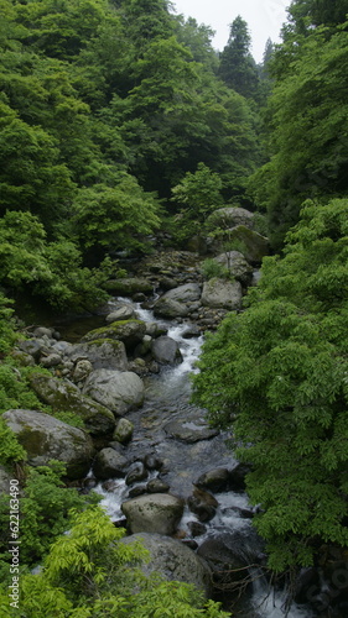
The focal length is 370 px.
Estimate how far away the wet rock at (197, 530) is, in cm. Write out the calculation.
Edge pixels: (192, 521), (198, 536)
Actual size ≈ 28.0 cm
Apparent size = √((198 - 192)² + (536 - 521)²) = 16 px
Depth = focal length · actual size / apparent size = 370 · 28.0 / 16 = 647.5 cm
